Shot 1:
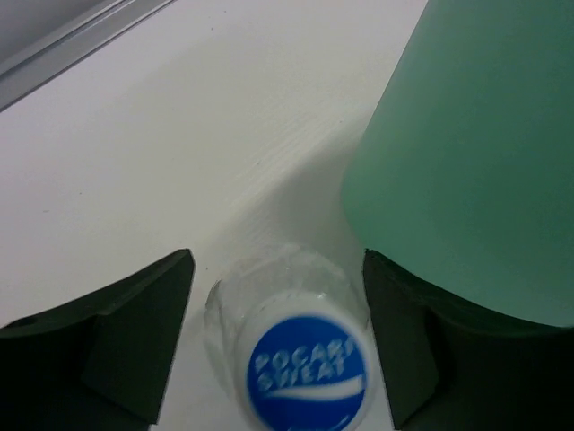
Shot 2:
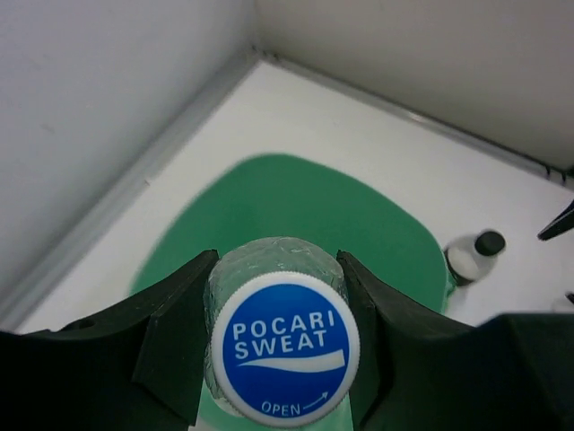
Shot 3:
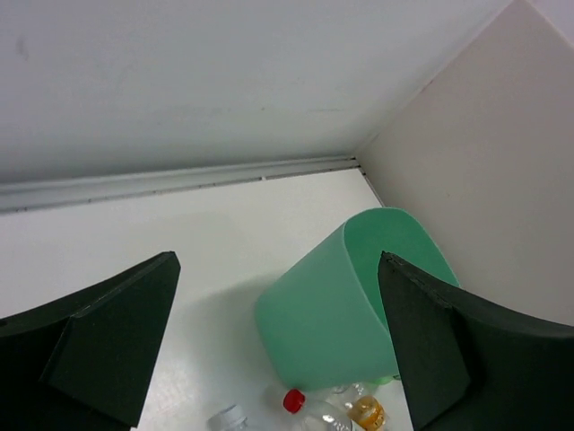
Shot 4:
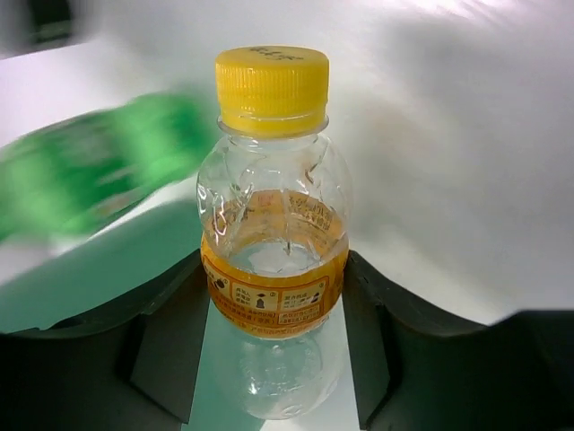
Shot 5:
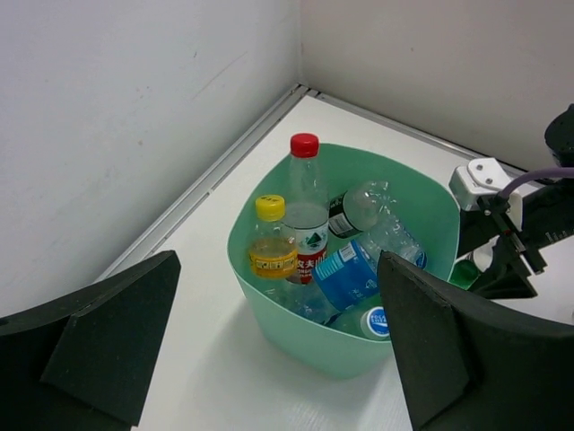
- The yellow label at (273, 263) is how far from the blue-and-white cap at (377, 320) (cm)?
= 12.7
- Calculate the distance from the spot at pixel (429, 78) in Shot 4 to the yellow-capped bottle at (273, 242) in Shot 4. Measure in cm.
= 11.6
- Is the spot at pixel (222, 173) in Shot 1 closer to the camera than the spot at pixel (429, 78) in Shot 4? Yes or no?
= no
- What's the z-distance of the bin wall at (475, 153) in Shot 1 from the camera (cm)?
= 13.1
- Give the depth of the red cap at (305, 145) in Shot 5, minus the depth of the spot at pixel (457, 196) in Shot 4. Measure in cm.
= 19.7
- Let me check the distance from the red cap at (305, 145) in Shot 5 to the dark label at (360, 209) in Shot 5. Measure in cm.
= 10.3
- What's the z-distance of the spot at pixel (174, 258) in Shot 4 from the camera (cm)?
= 23.2
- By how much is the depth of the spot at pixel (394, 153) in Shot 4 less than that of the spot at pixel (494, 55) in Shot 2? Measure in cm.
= 42.0
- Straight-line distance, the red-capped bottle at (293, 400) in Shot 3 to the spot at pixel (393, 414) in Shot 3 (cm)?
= 25.4
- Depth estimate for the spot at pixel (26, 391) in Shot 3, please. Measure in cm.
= 6.6
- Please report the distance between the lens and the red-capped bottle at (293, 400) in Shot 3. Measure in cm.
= 52.2
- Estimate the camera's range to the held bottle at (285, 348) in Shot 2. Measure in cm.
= 7.6
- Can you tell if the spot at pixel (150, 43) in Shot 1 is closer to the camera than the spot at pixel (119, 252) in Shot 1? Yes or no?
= no
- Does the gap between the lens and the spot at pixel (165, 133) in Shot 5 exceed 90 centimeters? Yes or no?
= no
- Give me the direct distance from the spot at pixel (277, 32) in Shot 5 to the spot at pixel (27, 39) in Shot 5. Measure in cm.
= 51.8
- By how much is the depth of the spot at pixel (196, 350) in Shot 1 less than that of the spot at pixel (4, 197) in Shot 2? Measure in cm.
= 19.5
